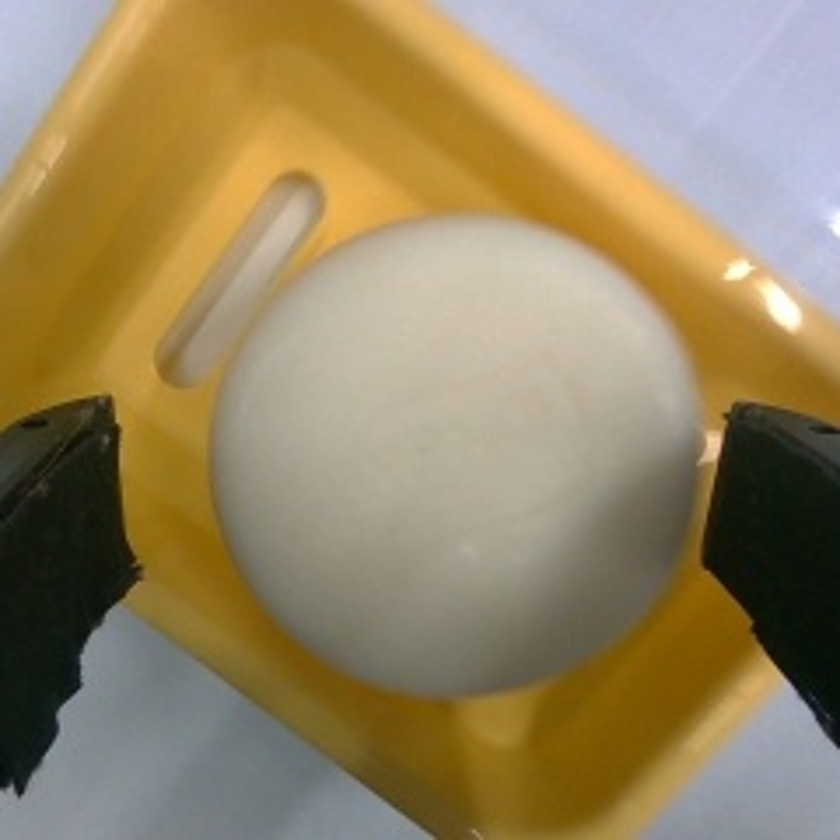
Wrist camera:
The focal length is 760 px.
- From what you can see on screen, is the white ball at (456, 453) up or down from the yellow tray at (19, 281)?
= down
- Which direction, right or left, gets the white ball at (456, 453) over to the yellow tray at (19, 281)?
= left
- Would you say the white ball at (456, 453) is narrower than 20 centimetres?
= Yes
